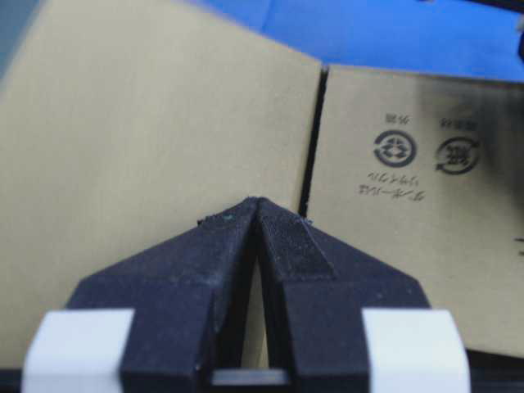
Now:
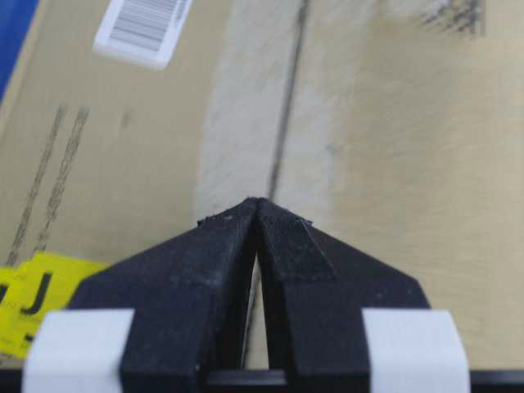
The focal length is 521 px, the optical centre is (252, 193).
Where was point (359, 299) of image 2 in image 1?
on the gripper
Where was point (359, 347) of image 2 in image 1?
on the gripper
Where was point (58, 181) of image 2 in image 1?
out of view
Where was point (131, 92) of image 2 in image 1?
hidden
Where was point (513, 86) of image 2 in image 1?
out of view
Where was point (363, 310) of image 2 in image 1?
on the gripper
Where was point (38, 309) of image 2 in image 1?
out of view
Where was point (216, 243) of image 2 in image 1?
on the gripper
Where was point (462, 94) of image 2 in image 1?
out of view
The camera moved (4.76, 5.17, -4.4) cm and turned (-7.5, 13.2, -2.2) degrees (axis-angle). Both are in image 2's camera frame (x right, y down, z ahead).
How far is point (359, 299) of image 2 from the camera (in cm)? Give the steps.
Same point in image 1: it moves with the camera, so can't triangulate
Estimated depth ~ 7.2 cm
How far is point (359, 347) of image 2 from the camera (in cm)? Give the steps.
Same point in image 1: it moves with the camera, so can't triangulate
Estimated depth ~ 6.3 cm
